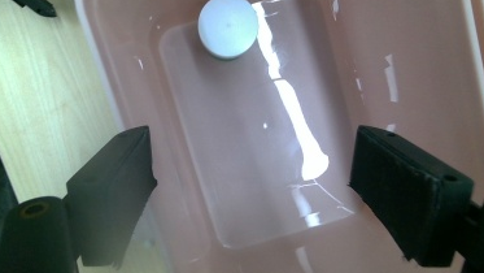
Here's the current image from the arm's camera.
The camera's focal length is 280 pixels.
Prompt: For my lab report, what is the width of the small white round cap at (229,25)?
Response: ~41 mm.

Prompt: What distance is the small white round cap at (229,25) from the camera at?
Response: ~186 mm.

